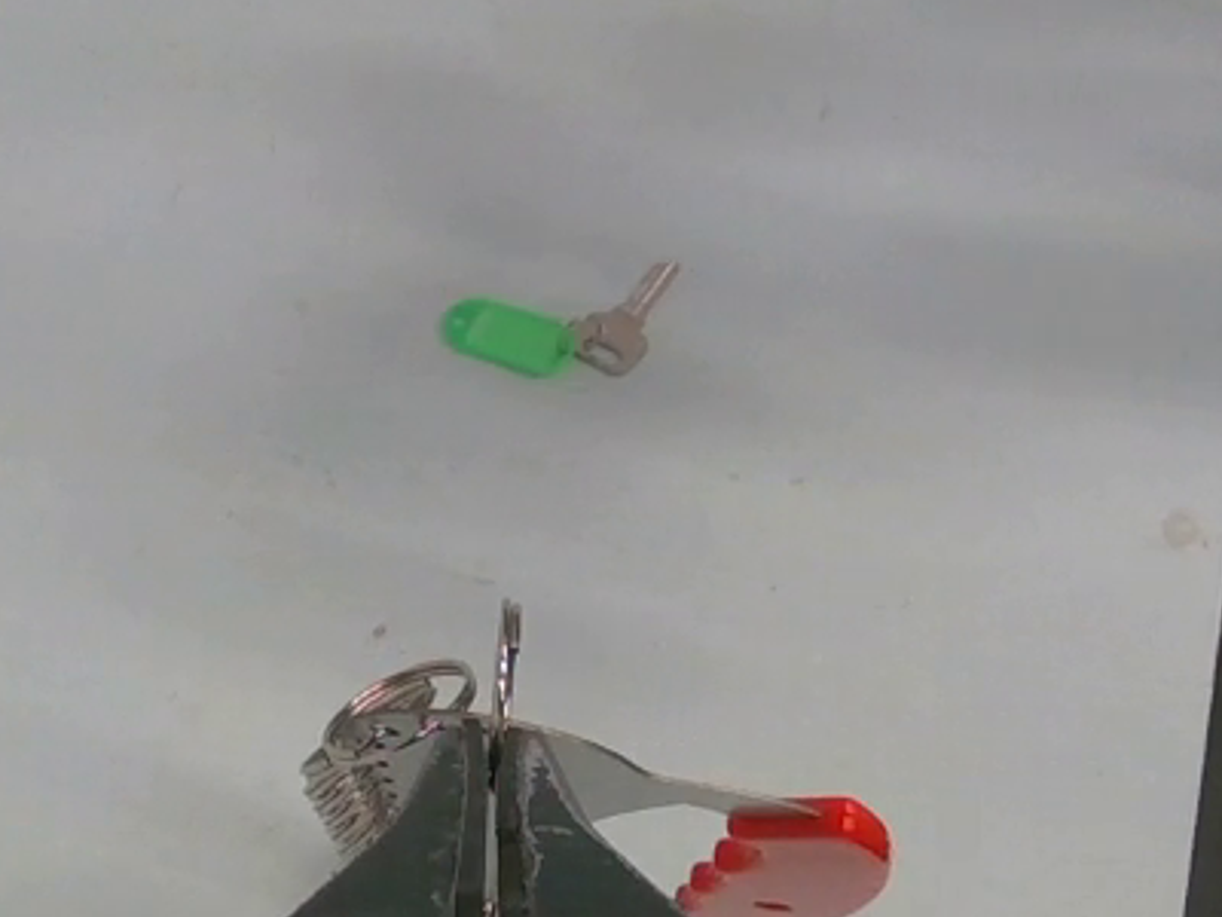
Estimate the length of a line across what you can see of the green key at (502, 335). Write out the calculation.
True span ≈ 4.9 cm
Edges: (444, 318), (573, 356)
Span in the image = √((573 − 444)² + (356 − 318)²) = 134 px
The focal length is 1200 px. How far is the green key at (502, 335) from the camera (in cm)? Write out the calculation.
Distance from the camera = focal length × true span / span in the image = 1200 × 4.9 / 134 = 43.9 cm
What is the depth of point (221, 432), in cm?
41.6
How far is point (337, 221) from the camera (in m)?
0.450
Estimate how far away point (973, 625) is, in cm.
36.9
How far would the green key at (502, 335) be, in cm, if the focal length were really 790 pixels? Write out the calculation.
Distance from the camera = focal length × true span / span in the image = 790 × 4.9 / 134 = 28.9 cm
